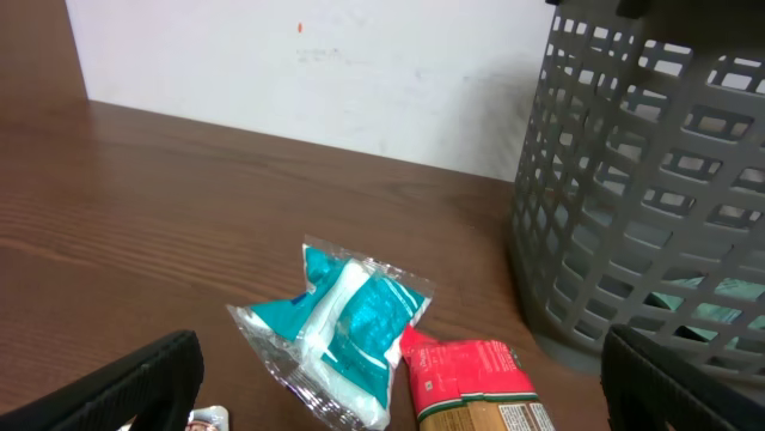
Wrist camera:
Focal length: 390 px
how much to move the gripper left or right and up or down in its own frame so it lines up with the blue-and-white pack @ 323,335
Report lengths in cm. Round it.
To line the gripper up with the blue-and-white pack @ 323,335 in its own frame, it should move 4 centimetres to the left and 9 centimetres down.
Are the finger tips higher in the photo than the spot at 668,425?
Yes.
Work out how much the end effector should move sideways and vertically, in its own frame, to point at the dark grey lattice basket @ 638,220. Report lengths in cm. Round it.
Shift 15 centimetres to the right and 3 centimetres down.
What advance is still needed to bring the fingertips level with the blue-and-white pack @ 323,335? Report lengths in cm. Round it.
About 10 centimetres.
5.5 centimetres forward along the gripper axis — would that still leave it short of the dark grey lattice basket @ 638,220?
Yes
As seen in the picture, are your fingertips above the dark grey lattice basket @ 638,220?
No.
